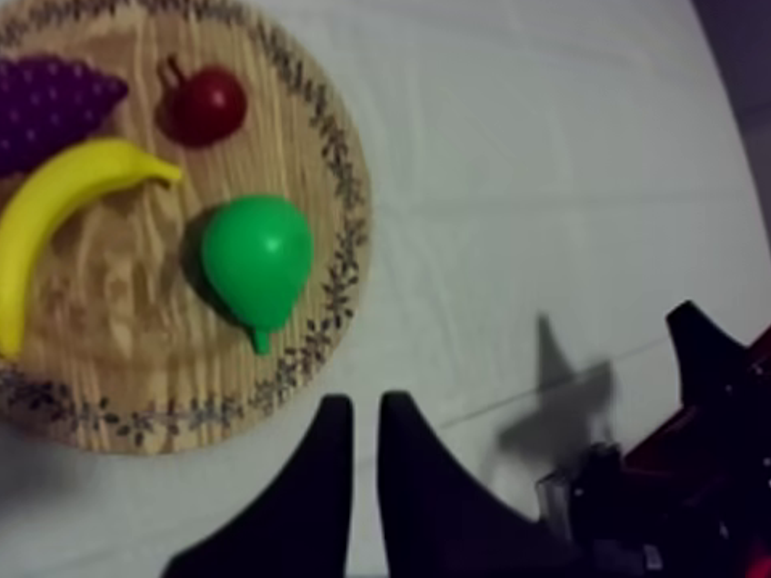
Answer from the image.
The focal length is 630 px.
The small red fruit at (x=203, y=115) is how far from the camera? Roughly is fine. ~37 centimeters.
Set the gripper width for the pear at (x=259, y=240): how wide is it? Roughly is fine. ~7 centimeters.
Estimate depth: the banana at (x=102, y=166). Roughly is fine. ~34 centimeters.
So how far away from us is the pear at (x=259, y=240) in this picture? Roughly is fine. ~36 centimeters.
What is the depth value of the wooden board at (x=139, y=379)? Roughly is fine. ~36 centimeters.
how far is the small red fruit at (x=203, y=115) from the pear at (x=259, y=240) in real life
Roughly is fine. ~9 centimeters.
